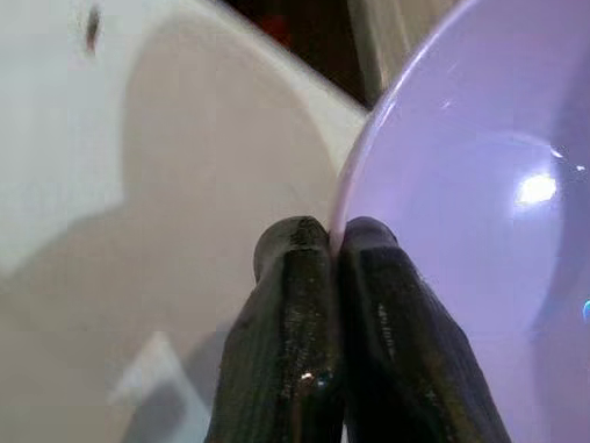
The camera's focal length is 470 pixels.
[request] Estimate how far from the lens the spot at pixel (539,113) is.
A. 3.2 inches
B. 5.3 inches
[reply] B. 5.3 inches
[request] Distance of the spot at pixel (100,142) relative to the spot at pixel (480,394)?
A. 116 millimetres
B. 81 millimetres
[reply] A. 116 millimetres
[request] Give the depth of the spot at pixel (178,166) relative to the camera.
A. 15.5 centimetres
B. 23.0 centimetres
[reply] A. 15.5 centimetres
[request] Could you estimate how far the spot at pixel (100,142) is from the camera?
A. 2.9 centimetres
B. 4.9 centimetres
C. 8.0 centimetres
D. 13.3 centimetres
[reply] D. 13.3 centimetres
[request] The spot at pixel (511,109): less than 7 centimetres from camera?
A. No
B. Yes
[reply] A. No
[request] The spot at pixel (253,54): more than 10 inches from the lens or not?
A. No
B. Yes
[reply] A. No
